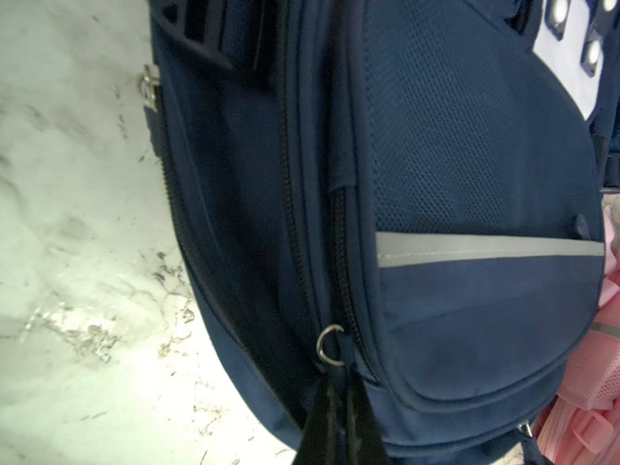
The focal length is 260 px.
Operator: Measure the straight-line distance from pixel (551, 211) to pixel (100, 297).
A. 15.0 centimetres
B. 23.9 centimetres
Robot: B
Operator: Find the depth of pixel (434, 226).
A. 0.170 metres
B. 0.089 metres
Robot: B
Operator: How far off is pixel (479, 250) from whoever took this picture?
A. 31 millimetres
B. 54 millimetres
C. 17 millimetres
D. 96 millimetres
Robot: D
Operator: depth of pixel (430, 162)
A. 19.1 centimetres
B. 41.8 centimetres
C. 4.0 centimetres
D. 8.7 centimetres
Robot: D
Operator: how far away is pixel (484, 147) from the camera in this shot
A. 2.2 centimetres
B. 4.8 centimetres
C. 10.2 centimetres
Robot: C
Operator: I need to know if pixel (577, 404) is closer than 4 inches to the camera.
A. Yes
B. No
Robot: B
